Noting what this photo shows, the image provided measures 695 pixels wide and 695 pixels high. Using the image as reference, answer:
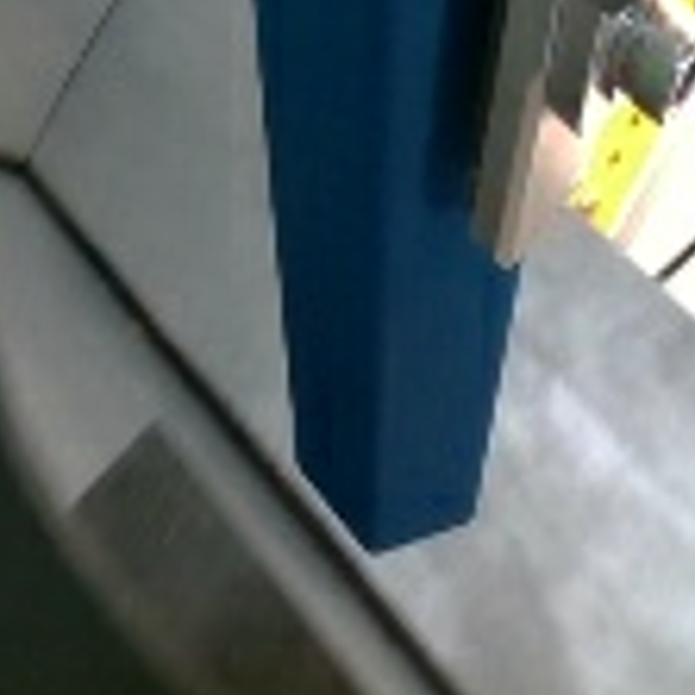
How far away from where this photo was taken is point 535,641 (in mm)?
389

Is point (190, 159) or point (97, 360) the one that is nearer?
point (97, 360)

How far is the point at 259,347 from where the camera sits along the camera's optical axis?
444mm

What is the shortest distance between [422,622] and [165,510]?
14.2 cm

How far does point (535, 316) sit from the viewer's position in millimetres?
468

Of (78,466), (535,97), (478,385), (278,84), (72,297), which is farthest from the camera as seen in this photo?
(72,297)

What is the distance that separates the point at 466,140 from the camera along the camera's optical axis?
14.6 cm

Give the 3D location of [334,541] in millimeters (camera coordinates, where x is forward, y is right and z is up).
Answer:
(403, -5, -58)

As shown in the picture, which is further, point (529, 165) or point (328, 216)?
point (328, 216)

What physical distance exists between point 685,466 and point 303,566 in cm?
17.2

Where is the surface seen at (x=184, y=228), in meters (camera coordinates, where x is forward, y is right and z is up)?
(0.474, -0.079, 0.044)

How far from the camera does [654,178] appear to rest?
586mm

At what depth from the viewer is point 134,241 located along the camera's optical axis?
1.539 feet

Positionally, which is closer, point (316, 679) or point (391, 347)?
point (391, 347)

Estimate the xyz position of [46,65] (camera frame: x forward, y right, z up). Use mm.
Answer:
(504, -158, 111)

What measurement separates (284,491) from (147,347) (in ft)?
0.282

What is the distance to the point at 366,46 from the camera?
130mm

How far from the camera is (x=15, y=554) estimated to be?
0.597 ft

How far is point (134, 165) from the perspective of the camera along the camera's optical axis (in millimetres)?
491

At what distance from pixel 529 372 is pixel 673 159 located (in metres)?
0.205

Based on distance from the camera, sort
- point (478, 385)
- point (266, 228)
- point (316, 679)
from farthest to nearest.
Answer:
point (266, 228), point (316, 679), point (478, 385)

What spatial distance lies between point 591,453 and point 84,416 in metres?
0.216

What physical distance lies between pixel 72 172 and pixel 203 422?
0.437 ft
